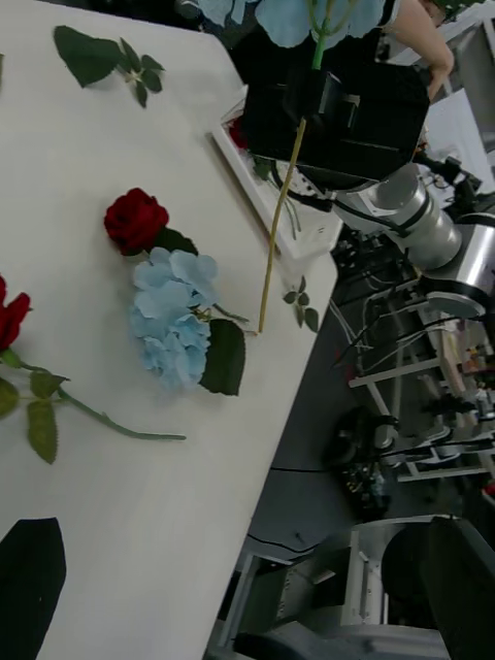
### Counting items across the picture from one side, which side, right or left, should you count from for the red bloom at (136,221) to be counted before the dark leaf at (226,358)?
Left.

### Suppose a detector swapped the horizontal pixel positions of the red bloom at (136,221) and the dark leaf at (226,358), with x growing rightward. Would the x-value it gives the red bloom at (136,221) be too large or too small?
Too large.

